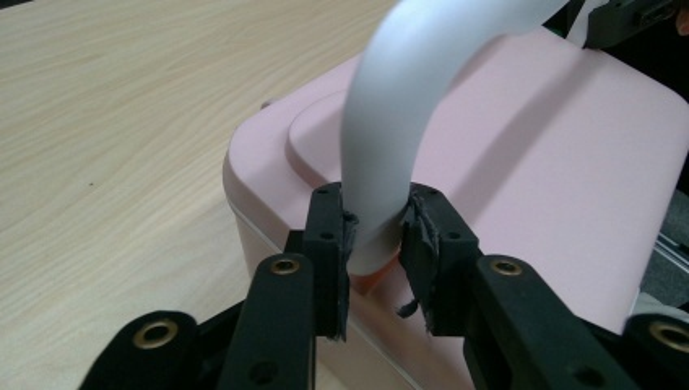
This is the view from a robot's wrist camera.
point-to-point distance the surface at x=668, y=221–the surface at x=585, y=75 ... 58.3 in
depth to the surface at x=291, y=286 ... 2.6 in
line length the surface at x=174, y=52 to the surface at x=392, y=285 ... 14.5 in
